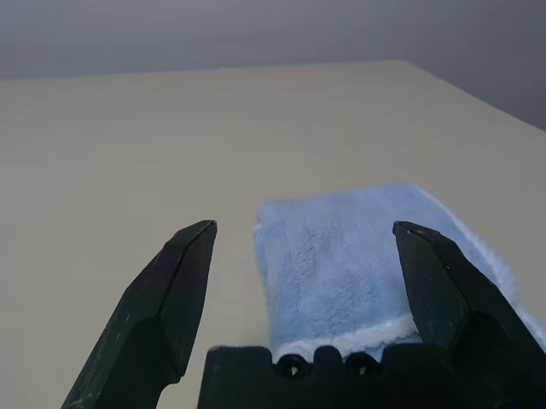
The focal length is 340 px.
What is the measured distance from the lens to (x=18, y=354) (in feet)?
0.620

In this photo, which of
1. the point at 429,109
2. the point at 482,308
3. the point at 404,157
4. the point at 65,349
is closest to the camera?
the point at 482,308

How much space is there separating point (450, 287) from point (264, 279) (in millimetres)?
157

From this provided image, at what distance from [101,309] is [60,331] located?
0.98 inches

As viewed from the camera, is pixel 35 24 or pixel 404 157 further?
pixel 35 24

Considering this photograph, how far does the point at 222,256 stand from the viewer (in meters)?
0.255

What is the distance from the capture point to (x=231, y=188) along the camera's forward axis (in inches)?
13.58

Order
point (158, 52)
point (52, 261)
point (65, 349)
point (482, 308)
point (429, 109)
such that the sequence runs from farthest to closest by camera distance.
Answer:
point (158, 52)
point (429, 109)
point (52, 261)
point (65, 349)
point (482, 308)

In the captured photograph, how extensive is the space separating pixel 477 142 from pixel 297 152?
0.742ft

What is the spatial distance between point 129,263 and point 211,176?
5.79 inches

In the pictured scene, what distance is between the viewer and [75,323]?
8.12 inches

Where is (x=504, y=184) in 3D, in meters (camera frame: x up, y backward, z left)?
(0.020, -0.321, -0.231)

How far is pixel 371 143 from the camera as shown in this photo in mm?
428

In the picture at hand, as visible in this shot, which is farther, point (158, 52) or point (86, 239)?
point (158, 52)

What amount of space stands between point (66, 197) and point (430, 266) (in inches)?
14.44

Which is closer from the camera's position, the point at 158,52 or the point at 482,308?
the point at 482,308

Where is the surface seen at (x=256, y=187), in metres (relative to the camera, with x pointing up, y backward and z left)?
(0.017, -0.344, 0.012)

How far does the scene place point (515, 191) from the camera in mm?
309

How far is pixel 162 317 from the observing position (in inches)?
3.17

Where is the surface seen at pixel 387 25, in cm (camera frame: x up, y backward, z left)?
(42.8, -78.8, -28.7)

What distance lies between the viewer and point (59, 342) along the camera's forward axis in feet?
0.638

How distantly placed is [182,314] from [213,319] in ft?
0.395

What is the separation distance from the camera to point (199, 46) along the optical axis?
75.7 cm
